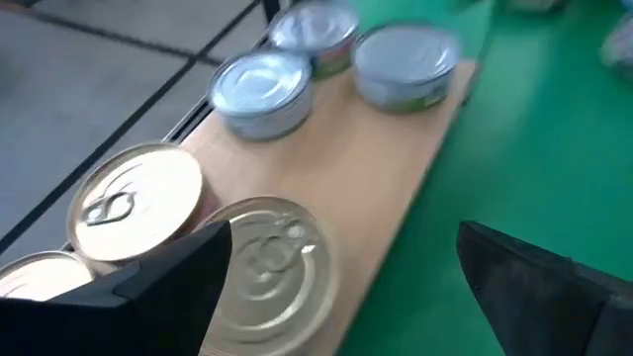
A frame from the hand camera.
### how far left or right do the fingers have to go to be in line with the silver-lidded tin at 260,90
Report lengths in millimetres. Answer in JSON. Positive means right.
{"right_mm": -57}

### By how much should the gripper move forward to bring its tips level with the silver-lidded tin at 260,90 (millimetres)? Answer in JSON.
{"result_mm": 166}

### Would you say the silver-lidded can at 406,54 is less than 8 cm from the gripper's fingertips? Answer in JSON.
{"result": false}

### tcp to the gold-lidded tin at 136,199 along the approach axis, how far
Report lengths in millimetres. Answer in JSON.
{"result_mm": 82}

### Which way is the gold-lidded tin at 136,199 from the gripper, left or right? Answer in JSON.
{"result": "left"}

